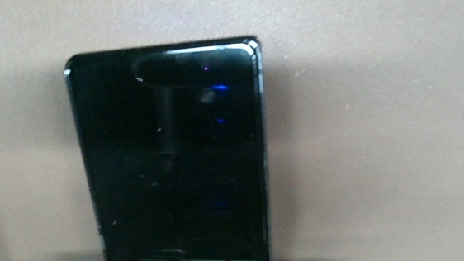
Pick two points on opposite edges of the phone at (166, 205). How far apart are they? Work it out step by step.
Physical size ≈ 6.9 cm
Edge pixels: (96, 213), (266, 195)
Size in the image = √((266 - 96)² + (213 - 195)²) = 171 px
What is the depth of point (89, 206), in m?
0.140
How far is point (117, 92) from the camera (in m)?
0.115
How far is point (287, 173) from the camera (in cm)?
13.3
